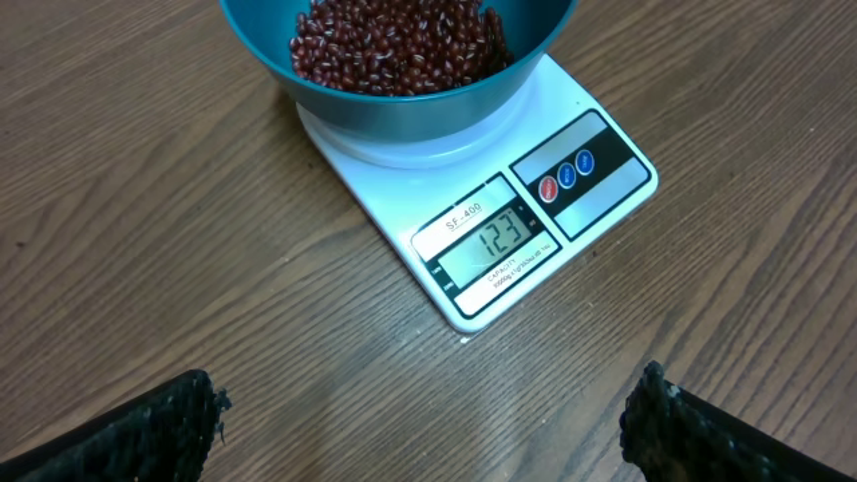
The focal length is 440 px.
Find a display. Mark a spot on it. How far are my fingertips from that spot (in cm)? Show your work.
Where the fingertips would meet: at (425, 396), depth: about 9.5 cm
Display: at (492, 241), depth: about 23.9 cm
Ahead = object depth - fingertip depth = 23.9 - 9.5 = 14.4 cm
Right of the fingertips: about 3.5 cm
Down from the fingertips: about -3.4 cm
Straight-line distance = sqrt(ahead^2 + right^2 + down^2) = sqrt(14.4^2 + 3.5^2 + (-3.4)^2) = 15.2 cm
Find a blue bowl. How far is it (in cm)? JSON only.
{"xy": [397, 119], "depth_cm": 18.8}
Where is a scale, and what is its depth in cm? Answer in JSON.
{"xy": [518, 188], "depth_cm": 24.7}
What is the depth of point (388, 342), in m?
0.238
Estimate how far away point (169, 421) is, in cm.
8.0
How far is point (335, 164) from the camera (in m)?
0.251
